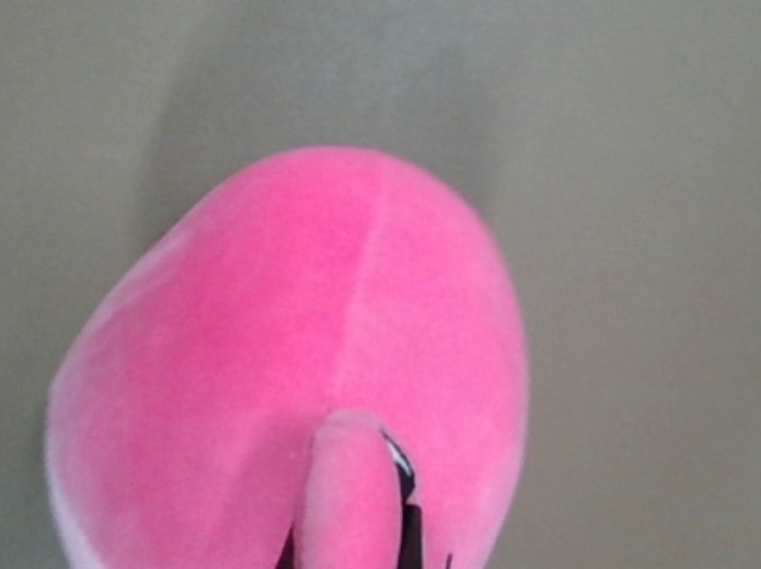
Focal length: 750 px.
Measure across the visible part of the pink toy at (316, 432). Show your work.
True size ≈ 13.5 cm
Endpoints: (107, 299), (491, 544)
Size in the image = √((491 - 107)² + (544 - 299)²) = 456 px
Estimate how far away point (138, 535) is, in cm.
17.6
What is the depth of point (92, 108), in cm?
32.5
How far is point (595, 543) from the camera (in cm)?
41.3
